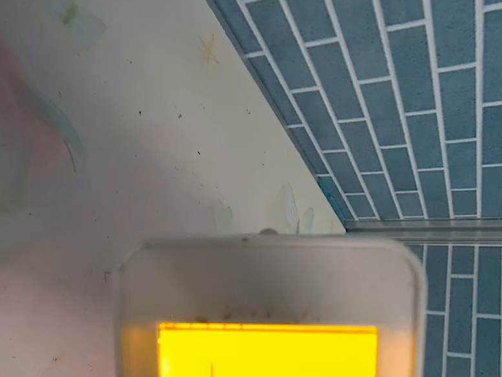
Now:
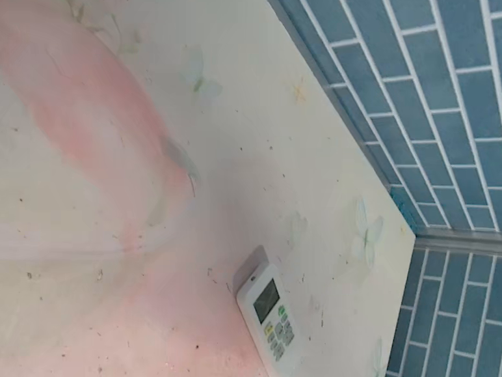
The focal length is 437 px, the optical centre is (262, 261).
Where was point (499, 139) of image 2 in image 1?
[430, 111]
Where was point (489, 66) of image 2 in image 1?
[422, 21]
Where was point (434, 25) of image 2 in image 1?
out of view
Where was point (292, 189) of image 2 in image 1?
[211, 170]
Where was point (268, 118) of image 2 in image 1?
[175, 79]
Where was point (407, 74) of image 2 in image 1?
[332, 36]
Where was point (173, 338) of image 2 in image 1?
[56, 373]
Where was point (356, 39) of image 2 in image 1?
out of view
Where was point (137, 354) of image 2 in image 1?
out of view
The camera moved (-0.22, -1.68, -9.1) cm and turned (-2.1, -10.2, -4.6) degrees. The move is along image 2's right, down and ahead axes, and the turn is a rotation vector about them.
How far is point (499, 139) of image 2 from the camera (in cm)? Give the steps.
In image 1: (430, 111)
Lens distortion: small, but non-square pixels can throw off triangulation
Estimated depth ~ 55.2 cm
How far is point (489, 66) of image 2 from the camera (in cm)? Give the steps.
In image 1: (422, 21)
Lens distortion: small, but non-square pixels can throw off triangulation
Estimated depth ~ 45.2 cm
